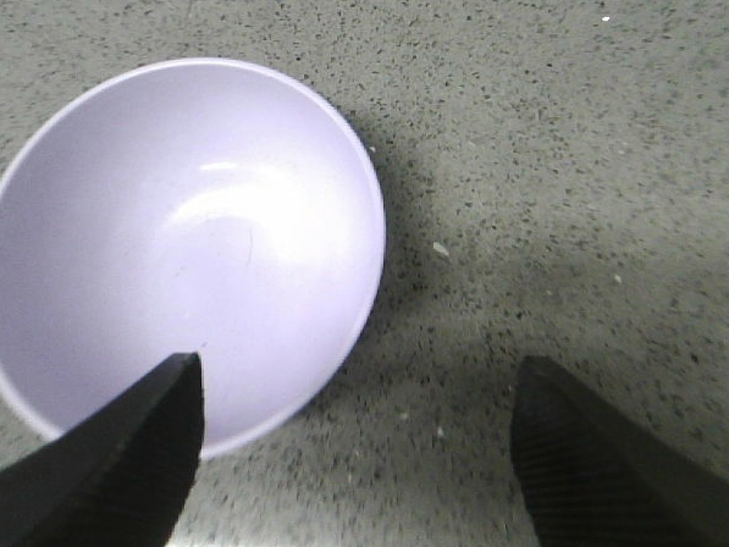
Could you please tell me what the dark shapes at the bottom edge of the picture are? They appear to be the two dark fingers of the gripper.
Let me know the depth of the bowl at 182,236. (in cm) A rough figure will do. Write numbers in words. Twenty-four centimetres
What's the as-the-crow-flies distance from point 718,430 to the bowl at 182,236 (cm)? A rough figure will do. Write numbers in words. Twenty-one centimetres
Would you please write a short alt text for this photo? Pale lilac bowl on speckled grey surface
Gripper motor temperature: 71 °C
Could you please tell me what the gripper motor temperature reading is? The gripper motor temperature reading is 71 °C.
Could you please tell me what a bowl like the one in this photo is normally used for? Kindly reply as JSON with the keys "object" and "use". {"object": "bowl", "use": "holding food or liquid"}
Which of point 546,413 and point 387,319 is at the front, depth-wise? Point 546,413
